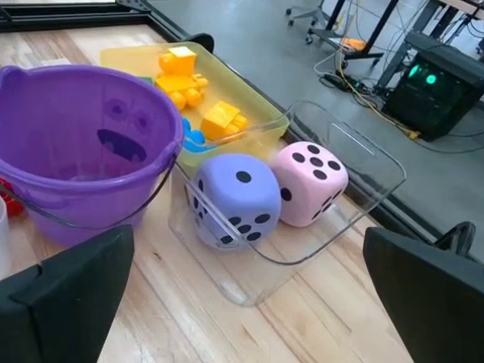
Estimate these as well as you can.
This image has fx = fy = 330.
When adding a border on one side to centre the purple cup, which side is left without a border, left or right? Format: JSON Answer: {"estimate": "right"}
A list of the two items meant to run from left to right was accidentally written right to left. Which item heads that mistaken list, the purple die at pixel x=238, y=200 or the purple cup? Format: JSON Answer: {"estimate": "the purple die"}
